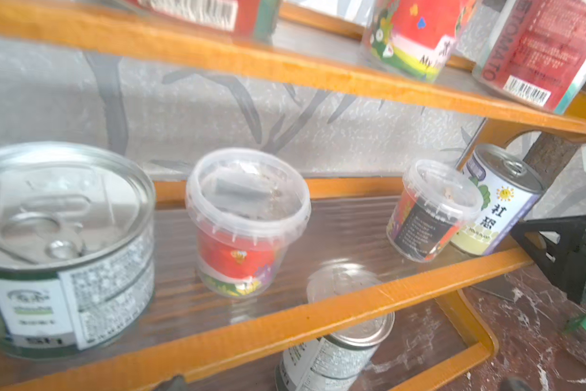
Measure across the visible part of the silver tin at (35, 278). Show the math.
True size ~ 9.2 cm
Endpoints: (35, 143), (35, 358)
Size in pixels = 358 - 143 = 215 px
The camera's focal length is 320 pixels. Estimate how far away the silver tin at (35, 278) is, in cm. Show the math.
Distance = focal length * true size / size in pixels = 320 * 9.2 / 215 = 13.7 cm
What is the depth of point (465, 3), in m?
0.166
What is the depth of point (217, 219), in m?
0.160
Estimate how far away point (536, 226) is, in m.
0.353
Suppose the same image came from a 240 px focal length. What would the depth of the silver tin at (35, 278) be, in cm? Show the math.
Distance = focal length * true size / size in pixels = 240 * 9.2 / 215 = 10.3 cm
